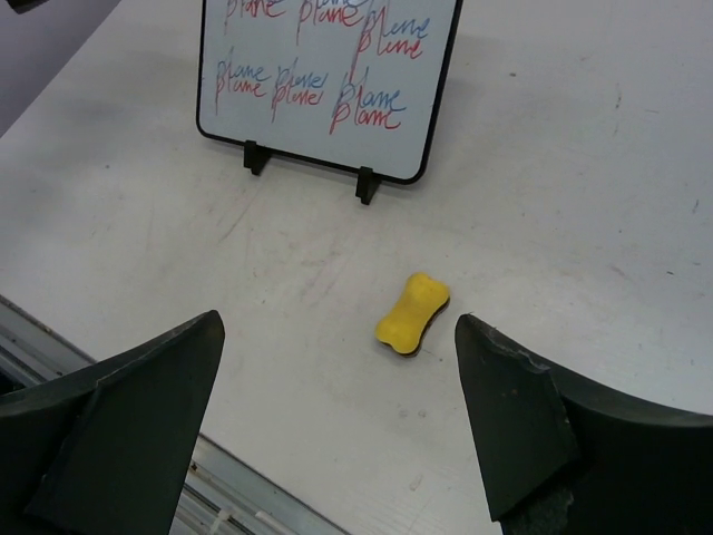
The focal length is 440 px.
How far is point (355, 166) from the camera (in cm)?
44.8
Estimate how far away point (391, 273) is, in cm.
41.9
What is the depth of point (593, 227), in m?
0.387
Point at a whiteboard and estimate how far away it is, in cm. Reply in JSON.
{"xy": [332, 83], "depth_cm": 43.9}
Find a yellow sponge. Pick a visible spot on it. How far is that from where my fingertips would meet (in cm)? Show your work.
Where the fingertips would meet: at (338, 322), depth: about 14.9 cm
Yellow sponge: at (425, 298), depth: about 38.1 cm
Ahead = object depth - fingertip depth = 38.1 - 14.9 = 23.2 cm
Right of the fingertips: about 6.6 cm
Down from the fingertips: about 0.4 cm
Straight-line distance = sqrt(ahead^2 + right^2 + down^2) = sqrt(23.2^2 + 6.6^2 + 0.4^2) = 24.1 cm
